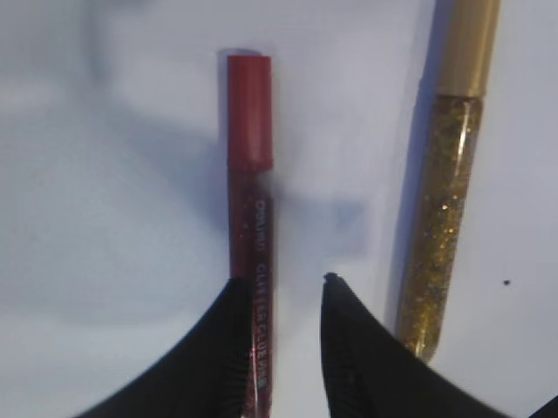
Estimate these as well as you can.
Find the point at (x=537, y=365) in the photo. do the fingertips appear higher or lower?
higher
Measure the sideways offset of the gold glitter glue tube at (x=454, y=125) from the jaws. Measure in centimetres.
right: 4.9
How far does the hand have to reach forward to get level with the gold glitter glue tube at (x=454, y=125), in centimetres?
2.5
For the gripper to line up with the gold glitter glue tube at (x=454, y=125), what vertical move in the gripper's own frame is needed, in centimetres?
up: 4.6
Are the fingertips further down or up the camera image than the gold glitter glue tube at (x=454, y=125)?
down
